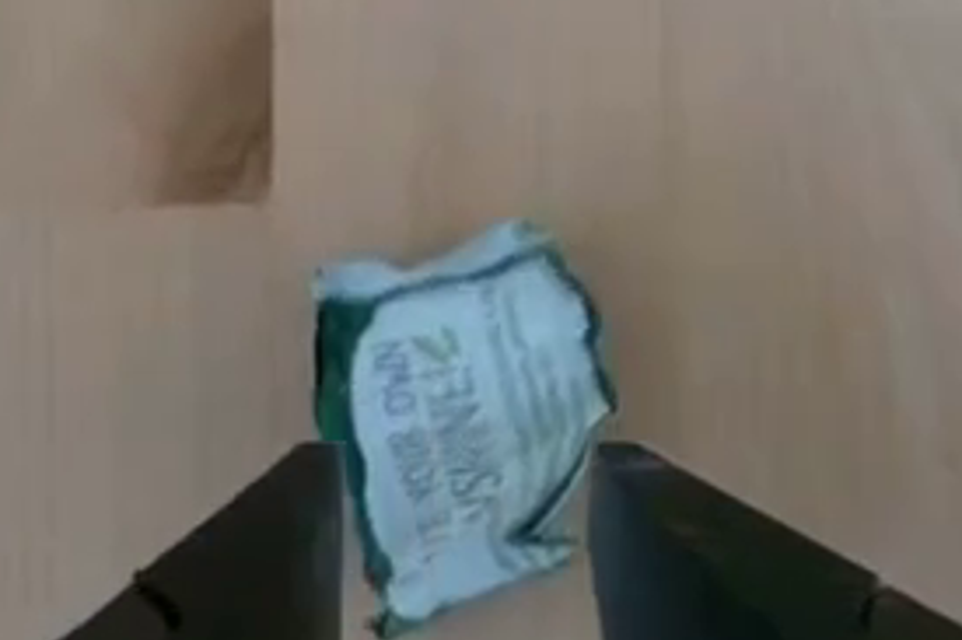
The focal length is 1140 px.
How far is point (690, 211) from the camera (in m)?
0.129
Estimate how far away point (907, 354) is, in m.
0.124
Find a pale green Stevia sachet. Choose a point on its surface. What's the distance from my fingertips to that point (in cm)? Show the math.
Where the fingertips would meet: pixel (462, 487), depth ≈ 10.9 cm
Pale green Stevia sachet: pixel (467, 396), depth ≈ 13.1 cm
Forward = object depth - fingertip depth = 13.1 - 10.9 = 2.2 cm
Right of the fingertips ≈ 0.3 cm
Down from the fingertips ≈ -0.7 cm
Straight-line distance = sqrt(forward^2 + right^2 + down^2) = sqrt(2.2^2 + 0.3^2 + (-0.7)^2) = 2.3 cm
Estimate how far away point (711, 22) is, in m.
0.127
